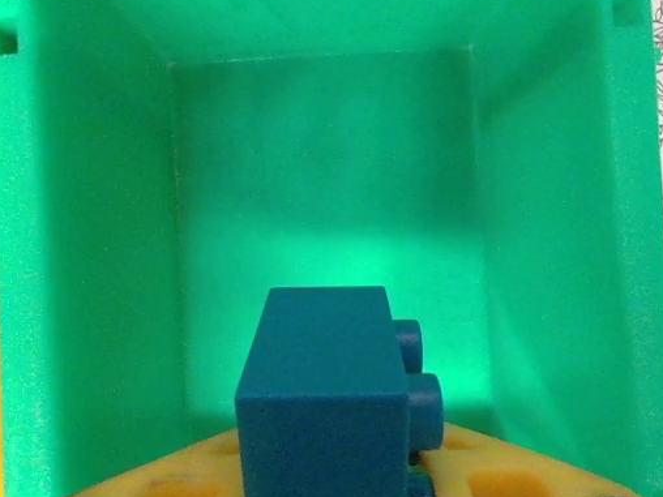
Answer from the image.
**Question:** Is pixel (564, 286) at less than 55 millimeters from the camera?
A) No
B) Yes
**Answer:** A

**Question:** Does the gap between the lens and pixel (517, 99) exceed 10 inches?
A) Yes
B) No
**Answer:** B

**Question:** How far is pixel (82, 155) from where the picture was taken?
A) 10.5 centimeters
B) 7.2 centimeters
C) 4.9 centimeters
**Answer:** A

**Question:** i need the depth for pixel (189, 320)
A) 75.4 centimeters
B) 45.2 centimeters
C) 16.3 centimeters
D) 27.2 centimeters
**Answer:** C

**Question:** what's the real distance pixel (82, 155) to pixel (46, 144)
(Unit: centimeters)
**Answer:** 1.3 centimeters.

